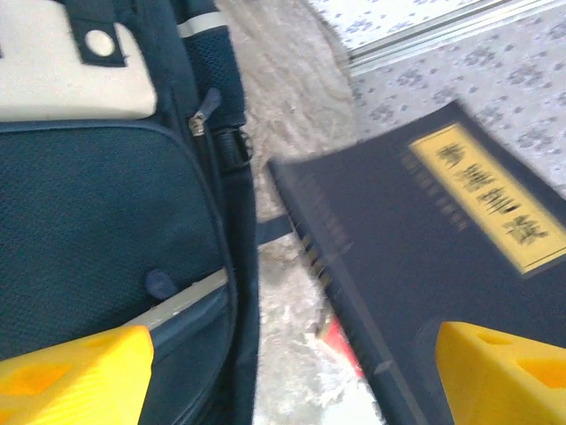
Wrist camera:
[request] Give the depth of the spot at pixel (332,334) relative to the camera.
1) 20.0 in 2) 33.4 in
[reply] 1
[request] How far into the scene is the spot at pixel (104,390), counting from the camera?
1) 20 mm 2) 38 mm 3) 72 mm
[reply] 3
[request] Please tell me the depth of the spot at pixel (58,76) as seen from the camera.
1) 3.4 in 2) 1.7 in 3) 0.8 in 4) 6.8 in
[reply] 4
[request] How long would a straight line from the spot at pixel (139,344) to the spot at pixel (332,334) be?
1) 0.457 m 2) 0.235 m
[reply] 1
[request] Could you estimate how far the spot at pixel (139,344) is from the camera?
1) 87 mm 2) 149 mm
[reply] 1
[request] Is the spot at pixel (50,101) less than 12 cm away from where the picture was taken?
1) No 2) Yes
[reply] 1
